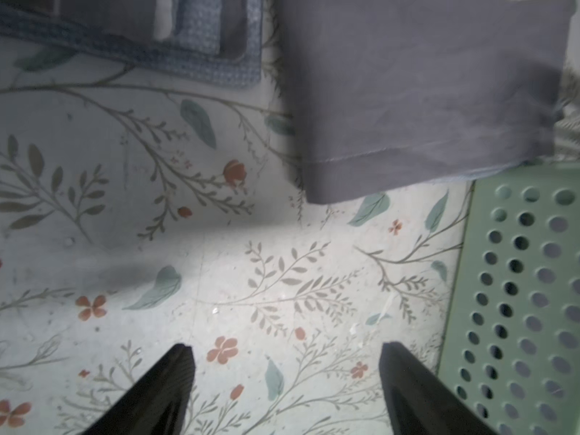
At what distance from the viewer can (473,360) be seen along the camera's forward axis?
193mm

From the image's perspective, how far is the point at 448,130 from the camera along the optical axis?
0.140 m

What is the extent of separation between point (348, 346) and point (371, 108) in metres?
0.145

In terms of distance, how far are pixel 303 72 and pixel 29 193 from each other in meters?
0.124

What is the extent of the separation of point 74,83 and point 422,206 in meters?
0.202

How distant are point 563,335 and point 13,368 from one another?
0.280m

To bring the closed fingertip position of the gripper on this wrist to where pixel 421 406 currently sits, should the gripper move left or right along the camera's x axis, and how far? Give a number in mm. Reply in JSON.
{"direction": "right", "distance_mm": 39}

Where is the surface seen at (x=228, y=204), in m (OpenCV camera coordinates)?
(-0.032, -0.006, 0.124)

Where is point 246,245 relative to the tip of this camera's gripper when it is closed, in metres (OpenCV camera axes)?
(-0.021, -0.036, 0.036)

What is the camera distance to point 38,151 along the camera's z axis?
93 millimetres

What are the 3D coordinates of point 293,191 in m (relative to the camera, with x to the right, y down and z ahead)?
(0.002, -0.014, 0.137)

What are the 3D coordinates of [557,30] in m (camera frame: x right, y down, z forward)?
(0.171, -0.112, 0.160)

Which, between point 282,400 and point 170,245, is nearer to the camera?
point 170,245

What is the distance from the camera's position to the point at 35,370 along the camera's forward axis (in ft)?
0.345

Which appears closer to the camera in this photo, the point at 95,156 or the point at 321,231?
the point at 95,156

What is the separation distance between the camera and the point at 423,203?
176mm

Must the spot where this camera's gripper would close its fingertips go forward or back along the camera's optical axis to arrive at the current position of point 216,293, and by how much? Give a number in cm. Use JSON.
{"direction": "forward", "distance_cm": 3.5}

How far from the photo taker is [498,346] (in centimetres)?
17.3

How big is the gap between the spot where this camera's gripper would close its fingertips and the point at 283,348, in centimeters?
6.3

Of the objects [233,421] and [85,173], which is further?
[233,421]

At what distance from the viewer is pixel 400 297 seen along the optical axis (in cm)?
18.4

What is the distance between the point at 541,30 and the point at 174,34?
0.216m

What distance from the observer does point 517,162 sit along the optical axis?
0.167 m

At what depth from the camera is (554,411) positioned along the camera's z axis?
146 millimetres
